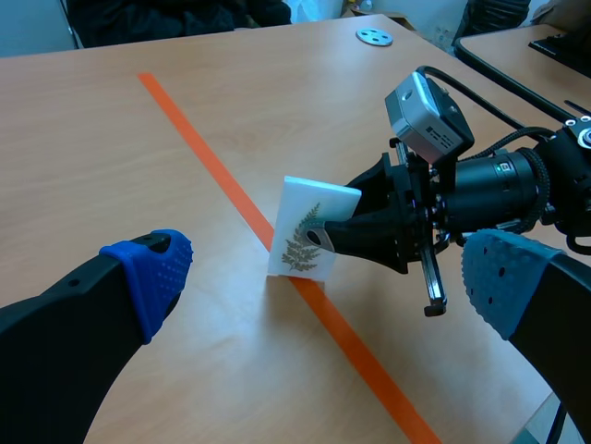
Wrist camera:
I'd like the distance from the camera to the green fern-like compound leaf located at x=304, y=217. Round it. -> ~11 inches
How far back from the lens is the point at x=166, y=177? Round it. -> ~15 inches
What distance is there between the point at x=490, y=133 and the point at x=155, y=256? Round it. -> ~22 inches
What is the distance between the camera and the point at x=490, y=133? Round it. -> ~21 inches
Tell me the distance from the viewpoint to the point at x=155, y=256. Round it. -> ~4 inches
Which is the more distant of the point at x=318, y=89 and the point at x=283, y=342? -> the point at x=318, y=89
Report the depth value at the point at x=489, y=70. Round it. -> ~28 inches
